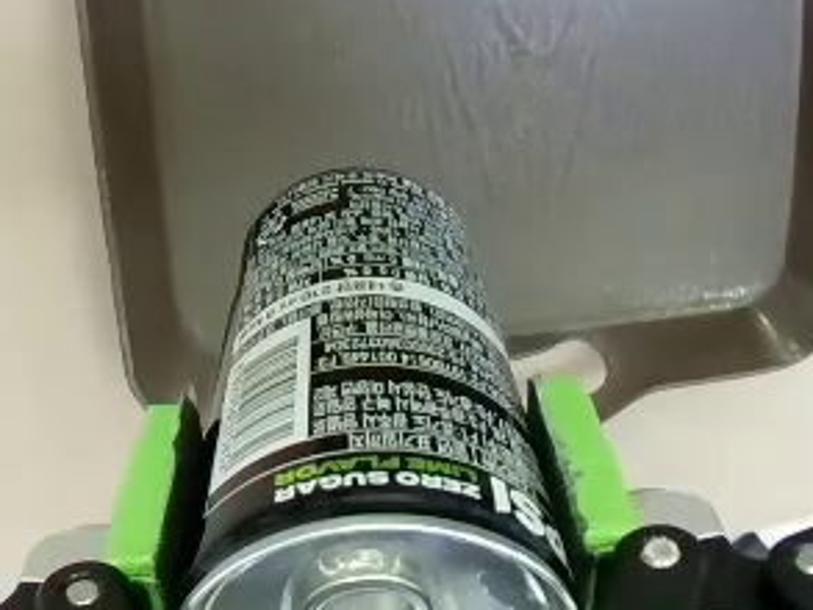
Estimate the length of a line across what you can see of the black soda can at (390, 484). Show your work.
Physical span ≈ 4.5 cm
Opposite edges: (212, 452), (567, 517)
Span in the image = √((567 - 212)² + (517 - 452)²) = 361 px
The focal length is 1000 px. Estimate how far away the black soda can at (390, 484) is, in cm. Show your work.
Distance from the camera = focal length · physical span / span in the image = 1000 · 4.5 / 361 = 12.5 cm
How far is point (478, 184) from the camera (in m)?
0.37
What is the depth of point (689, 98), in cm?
36.5
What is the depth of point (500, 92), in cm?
36.0
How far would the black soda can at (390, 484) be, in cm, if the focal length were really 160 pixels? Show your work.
Distance from the camera = focal length · physical span / span in the image = 160 · 4.5 / 361 = 2.0 cm
